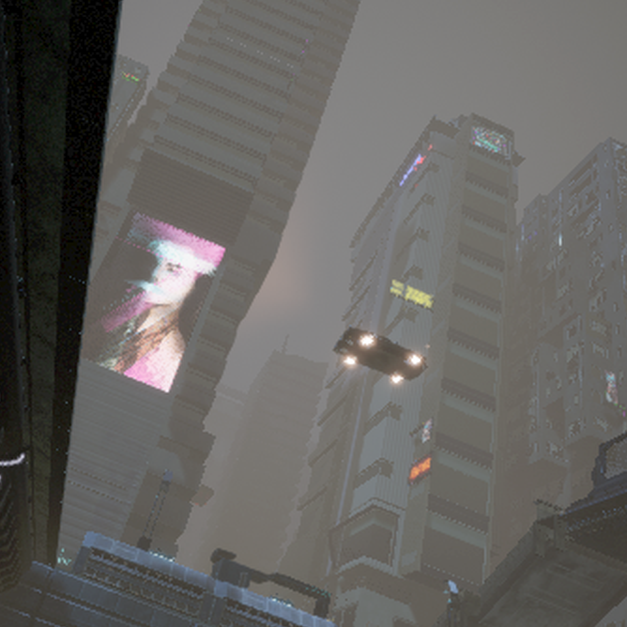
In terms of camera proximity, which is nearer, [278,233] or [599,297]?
[278,233]

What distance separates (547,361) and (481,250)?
14.3 meters

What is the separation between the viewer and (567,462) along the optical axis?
212 ft

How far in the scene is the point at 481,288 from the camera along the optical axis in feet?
221

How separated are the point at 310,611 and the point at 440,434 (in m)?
19.8

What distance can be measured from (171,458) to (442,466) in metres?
24.1

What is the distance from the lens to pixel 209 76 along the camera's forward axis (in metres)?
55.4

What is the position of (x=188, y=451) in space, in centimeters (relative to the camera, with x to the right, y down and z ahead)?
(-900, 993, 4151)

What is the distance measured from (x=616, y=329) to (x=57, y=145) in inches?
2770

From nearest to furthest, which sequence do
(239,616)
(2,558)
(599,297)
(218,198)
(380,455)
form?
(2,558)
(239,616)
(218,198)
(380,455)
(599,297)

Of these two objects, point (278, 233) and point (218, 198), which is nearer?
point (218, 198)

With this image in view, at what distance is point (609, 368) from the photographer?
65.3 meters

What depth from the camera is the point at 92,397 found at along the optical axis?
37.3 m

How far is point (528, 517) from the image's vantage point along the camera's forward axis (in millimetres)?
65992

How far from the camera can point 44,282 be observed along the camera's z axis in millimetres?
7884

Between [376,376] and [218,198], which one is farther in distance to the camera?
[376,376]

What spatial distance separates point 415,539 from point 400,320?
81.6 ft

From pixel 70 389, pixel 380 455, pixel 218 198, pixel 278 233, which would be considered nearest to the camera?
pixel 70 389

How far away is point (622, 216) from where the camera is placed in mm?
78561

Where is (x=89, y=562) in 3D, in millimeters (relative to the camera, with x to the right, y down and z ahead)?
(-9039, 10059, 22137)

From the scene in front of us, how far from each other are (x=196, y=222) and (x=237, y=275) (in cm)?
589

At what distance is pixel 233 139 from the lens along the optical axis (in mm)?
51931

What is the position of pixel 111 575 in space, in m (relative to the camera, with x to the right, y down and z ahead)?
(-8.12, 10.60, 22.22)
